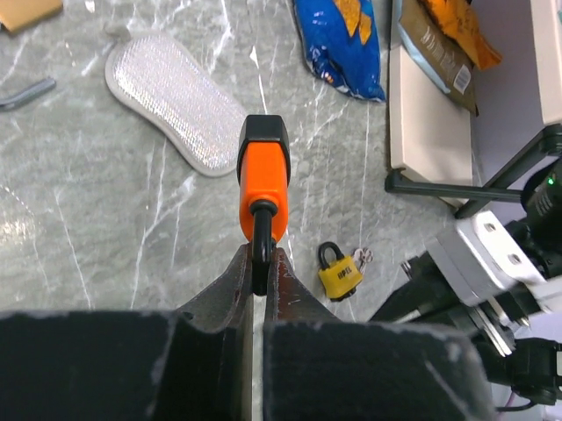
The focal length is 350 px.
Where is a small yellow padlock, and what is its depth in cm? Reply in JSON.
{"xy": [340, 276], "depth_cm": 41.0}
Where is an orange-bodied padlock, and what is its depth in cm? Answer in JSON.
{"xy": [264, 162], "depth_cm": 13.4}
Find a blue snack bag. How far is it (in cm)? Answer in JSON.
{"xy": [338, 28], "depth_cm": 45.8}
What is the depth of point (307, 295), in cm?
9.3
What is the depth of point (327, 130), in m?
0.474
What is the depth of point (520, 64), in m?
0.693
